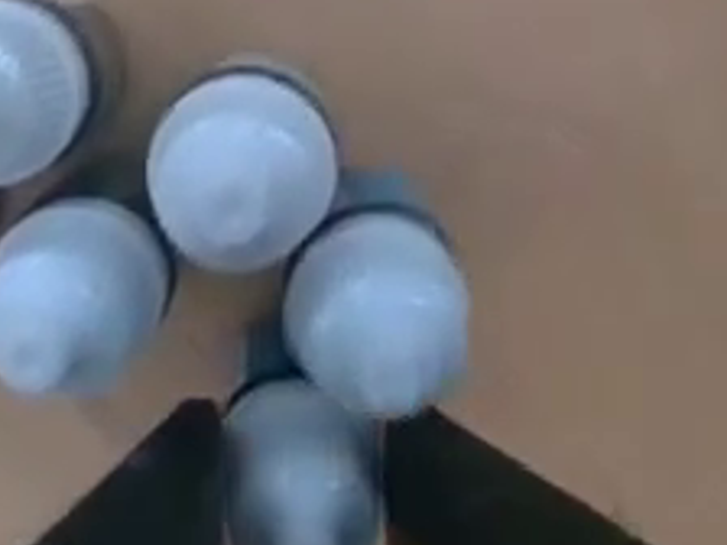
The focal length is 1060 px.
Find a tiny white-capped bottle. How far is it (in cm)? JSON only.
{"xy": [245, 134], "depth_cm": 9.0}
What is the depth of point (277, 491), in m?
0.096
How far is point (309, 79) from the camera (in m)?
0.126
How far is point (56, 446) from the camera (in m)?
0.140
